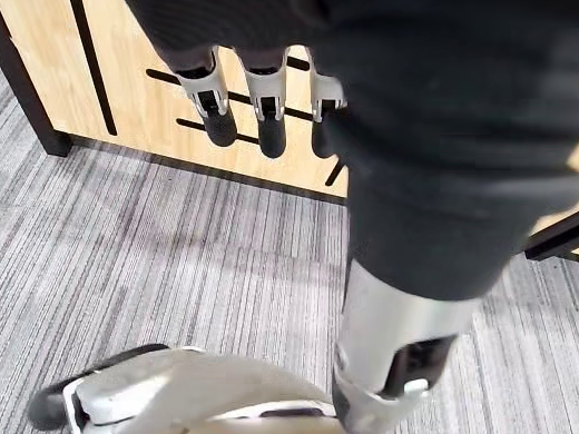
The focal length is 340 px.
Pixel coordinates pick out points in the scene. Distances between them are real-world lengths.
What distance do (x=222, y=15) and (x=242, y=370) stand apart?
227 millimetres

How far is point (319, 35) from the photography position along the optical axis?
5.6cm

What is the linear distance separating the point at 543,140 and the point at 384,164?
2.1 centimetres

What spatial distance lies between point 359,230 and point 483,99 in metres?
0.03

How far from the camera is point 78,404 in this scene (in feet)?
0.70

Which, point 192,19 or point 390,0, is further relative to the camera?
point 192,19

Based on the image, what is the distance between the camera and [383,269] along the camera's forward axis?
58 millimetres

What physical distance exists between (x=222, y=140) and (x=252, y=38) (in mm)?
118

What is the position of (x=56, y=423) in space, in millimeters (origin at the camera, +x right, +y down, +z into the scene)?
(-146, 130, 212)

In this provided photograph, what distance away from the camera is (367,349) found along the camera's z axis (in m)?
0.07

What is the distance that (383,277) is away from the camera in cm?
5.9

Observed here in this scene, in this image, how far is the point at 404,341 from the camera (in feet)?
0.21

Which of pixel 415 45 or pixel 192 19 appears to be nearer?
pixel 415 45

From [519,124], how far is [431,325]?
1.47 inches

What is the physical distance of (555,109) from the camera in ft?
0.14

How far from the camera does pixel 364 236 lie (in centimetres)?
6.0

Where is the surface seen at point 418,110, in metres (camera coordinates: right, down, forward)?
(0.017, -0.014, 0.045)

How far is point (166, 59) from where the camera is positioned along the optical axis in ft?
0.33

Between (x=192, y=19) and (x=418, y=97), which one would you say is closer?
(x=418, y=97)

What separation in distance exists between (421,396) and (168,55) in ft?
0.35

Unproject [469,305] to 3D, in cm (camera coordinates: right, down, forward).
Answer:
(3.4, 1.7, 6.0)
